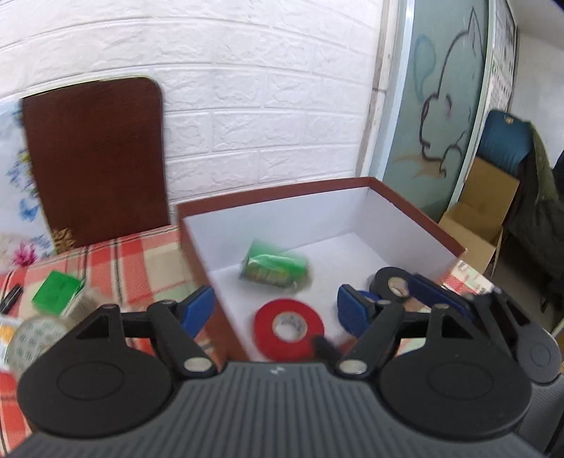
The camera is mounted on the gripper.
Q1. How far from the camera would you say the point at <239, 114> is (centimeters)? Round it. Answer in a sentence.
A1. In this image, the depth of the point at <239, 114> is roughly 41 centimeters.

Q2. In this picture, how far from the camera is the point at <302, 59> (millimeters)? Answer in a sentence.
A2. The camera is separated from the point at <302, 59> by 412 millimeters.

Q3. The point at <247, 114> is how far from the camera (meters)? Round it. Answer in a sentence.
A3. The depth of the point at <247, 114> is 0.42 meters.

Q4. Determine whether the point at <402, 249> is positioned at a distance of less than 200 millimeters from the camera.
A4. no

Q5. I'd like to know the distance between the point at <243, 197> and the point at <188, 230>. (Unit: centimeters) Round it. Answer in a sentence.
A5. The point at <188, 230> lies at a distance from the point at <243, 197> of about 9 centimeters.

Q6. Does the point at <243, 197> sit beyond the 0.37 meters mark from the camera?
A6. no

